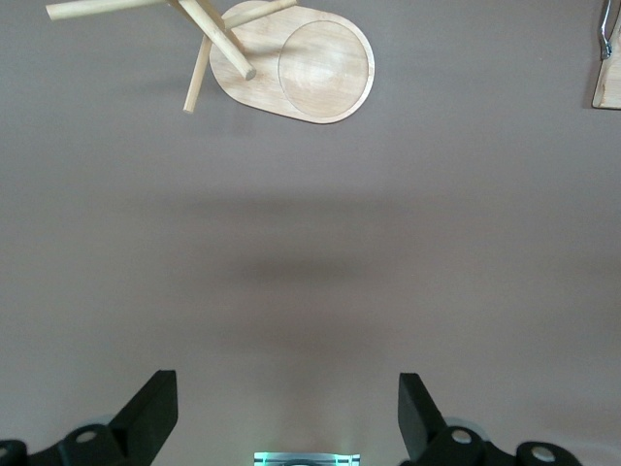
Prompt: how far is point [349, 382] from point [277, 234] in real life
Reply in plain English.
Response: I get 29.0 centimeters.

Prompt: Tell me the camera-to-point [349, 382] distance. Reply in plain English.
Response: Close to 64.4 centimeters.

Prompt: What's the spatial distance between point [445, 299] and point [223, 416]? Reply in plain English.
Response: Somewhere around 43.5 centimeters.

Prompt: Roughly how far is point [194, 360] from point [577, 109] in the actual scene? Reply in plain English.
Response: 69.6 centimeters or so.

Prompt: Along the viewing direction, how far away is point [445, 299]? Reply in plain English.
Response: Estimated at 60.3 centimeters.

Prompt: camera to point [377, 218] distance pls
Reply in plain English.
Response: I'd estimate 56.2 centimeters.

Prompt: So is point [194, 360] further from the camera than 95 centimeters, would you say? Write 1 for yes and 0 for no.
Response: 0

